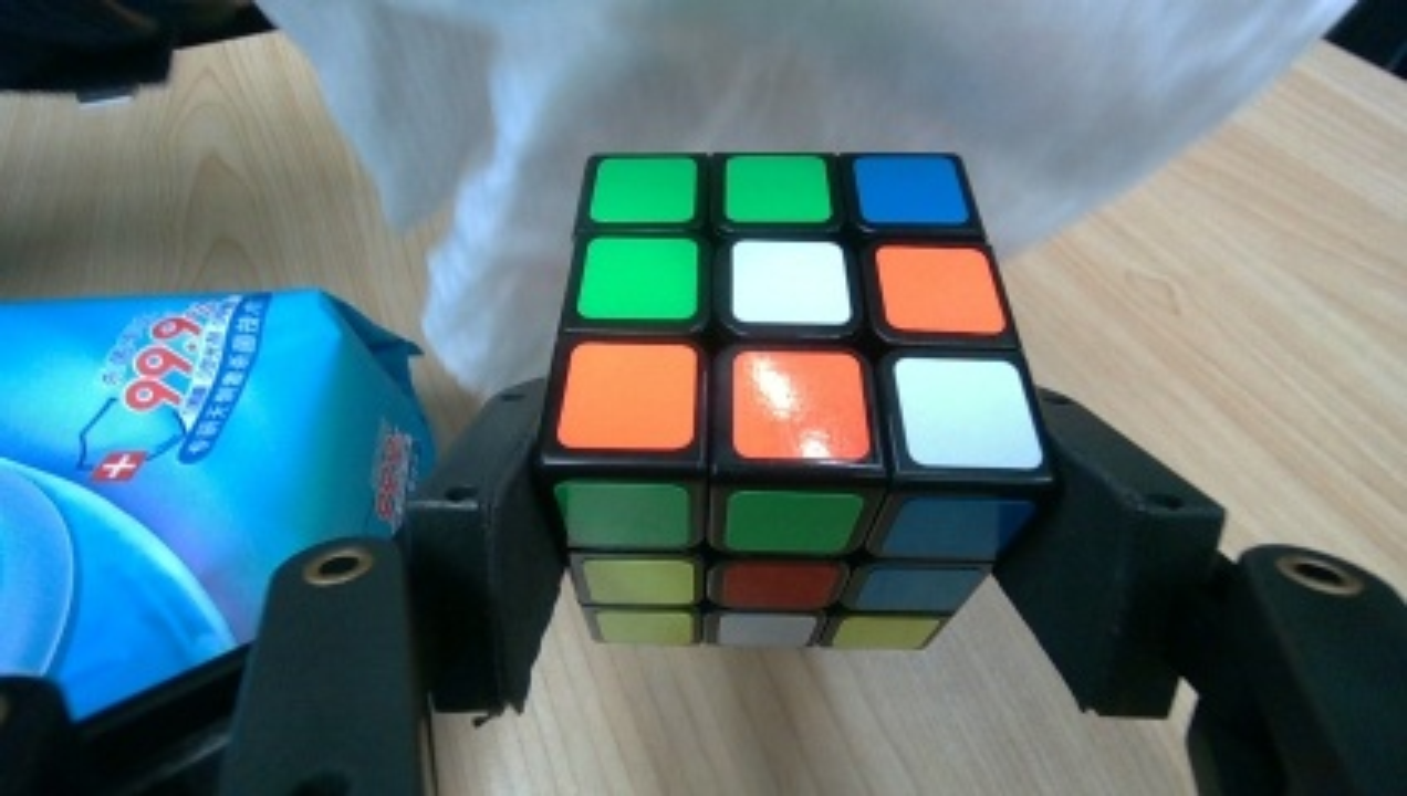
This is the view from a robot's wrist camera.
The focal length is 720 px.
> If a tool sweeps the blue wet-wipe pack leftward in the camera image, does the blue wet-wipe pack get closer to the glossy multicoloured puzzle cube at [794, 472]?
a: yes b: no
b: no
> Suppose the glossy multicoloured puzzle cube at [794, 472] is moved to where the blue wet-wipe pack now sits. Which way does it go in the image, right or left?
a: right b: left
b: left
